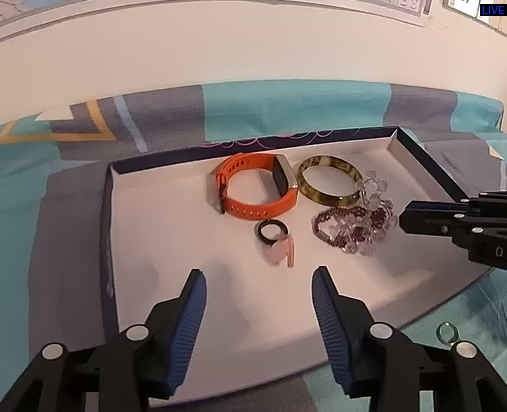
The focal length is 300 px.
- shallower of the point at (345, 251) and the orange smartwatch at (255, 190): the point at (345, 251)
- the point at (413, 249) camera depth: 21.7cm
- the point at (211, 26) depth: 25.9cm
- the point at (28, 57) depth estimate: 21.0cm
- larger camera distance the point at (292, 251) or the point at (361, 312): the point at (292, 251)
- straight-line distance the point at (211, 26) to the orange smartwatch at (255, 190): 17.4cm
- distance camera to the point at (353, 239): 21.4cm
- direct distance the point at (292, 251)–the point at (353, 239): 5.2cm
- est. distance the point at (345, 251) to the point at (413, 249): 6.3cm
